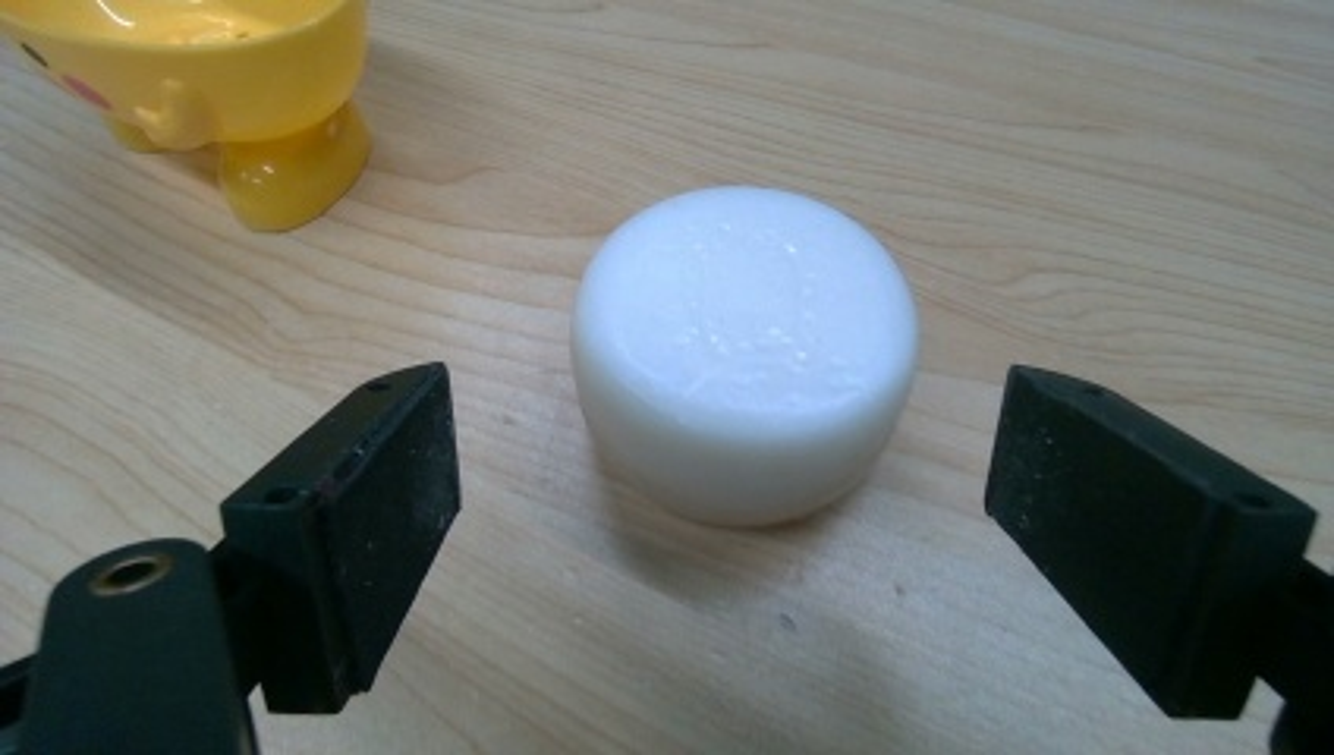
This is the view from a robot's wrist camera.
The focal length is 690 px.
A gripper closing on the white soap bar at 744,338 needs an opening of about 5.9 cm.
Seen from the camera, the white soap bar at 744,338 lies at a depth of 11.8 cm.
